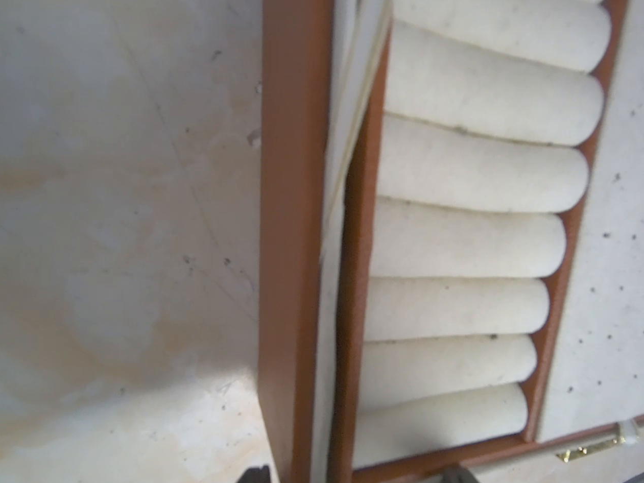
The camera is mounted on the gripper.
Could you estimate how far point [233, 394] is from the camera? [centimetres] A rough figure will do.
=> 12
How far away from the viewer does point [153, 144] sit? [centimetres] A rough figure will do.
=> 10
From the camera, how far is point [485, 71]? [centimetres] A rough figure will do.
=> 8
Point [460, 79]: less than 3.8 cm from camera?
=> No.
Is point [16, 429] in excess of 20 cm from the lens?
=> No.
